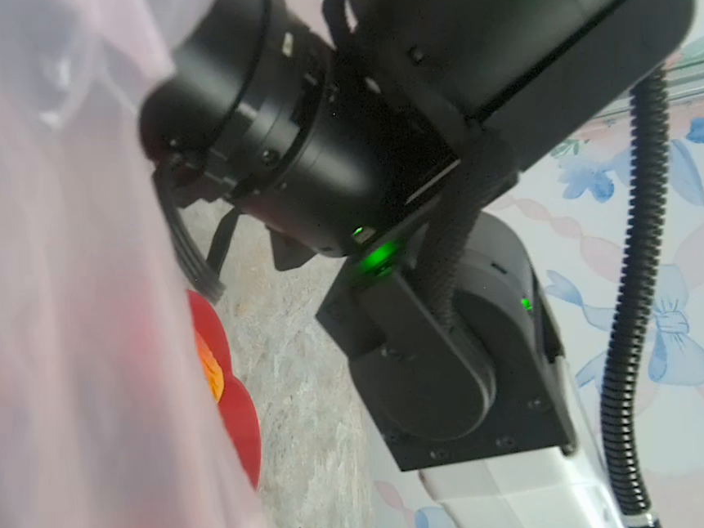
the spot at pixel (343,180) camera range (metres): 0.17
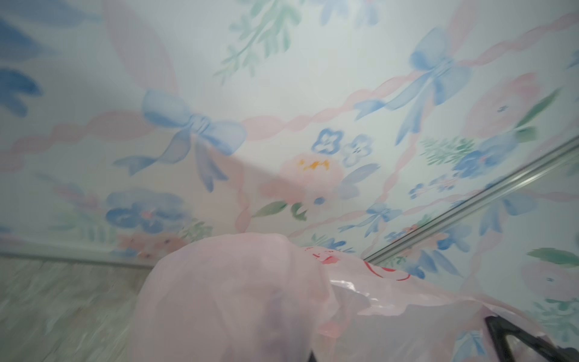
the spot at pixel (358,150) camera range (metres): 0.42
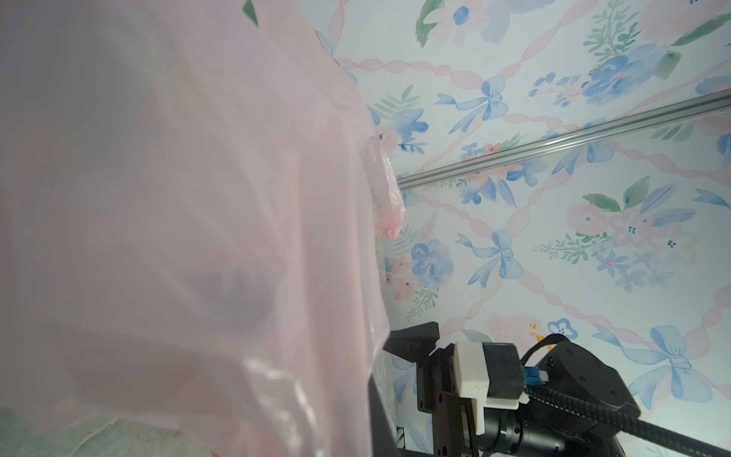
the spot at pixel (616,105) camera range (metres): 0.71
